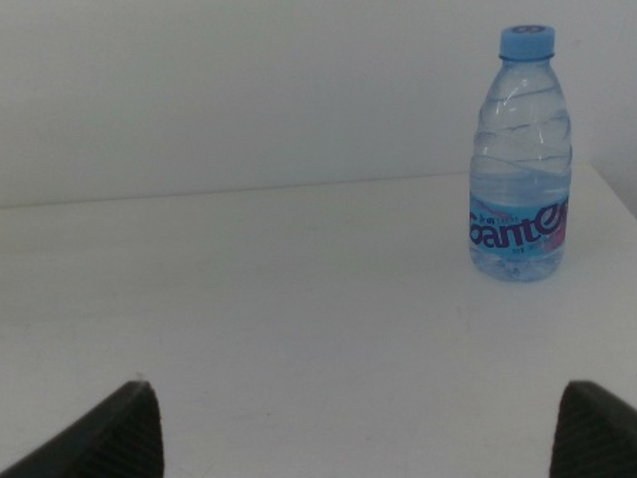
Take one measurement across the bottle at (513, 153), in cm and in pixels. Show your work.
Physical size ≈ 5.9 cm
Edges: (474, 153), (570, 153)
Size in the image = 570 − 474 = 96 px
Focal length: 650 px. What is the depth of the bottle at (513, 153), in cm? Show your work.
Distance = focal length × physical size / size in the image = 650 × 5.9 / 96 = 39.9 cm
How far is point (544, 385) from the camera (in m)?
0.36
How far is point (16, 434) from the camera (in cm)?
36.8
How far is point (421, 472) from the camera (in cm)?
31.8
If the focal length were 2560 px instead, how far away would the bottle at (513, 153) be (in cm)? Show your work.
Distance = focal length × physical size / size in the image = 2560 × 5.9 / 96 = 157.3 cm
